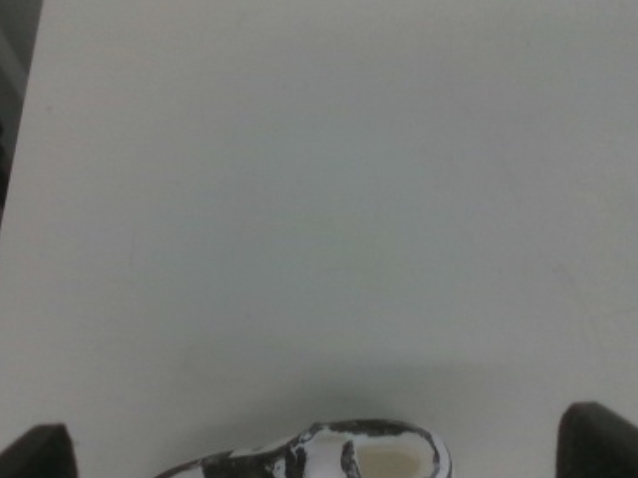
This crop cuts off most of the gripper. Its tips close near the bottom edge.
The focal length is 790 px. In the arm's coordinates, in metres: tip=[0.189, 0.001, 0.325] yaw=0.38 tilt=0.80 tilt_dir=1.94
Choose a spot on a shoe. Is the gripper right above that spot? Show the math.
Shoe: at (358, 473)
Going straight down, the gripper lands: below the picture
Offset right in the picture ≈ 0.020 m
Offset up in the picture ≈ 0.043 m
Picture right, in the arm's axes = (cos(yaw), sin(yaw)) = (cos(0.38), sin(0.38)) = (0.929, 0.371)
Picture up, in the arm's axes = (-sin(yaw), cos(yaw)) = (-0.371, 0.929)
Move = offset right × picture right + offset up × picture up = 0.020 × (0.929, 0.371) + 0.043 × (-0.371, 0.929) = (0.003, 0.047) m
New position = tip + move = (0.189, 0.001) + (0.003, 0.047) = (0.192, 0.048) m
Length of the move = √(0.003² + 0.047²) = 0.047 m
Lined up (within 0.02 m)? 0.047 ≥ 0.02, so no
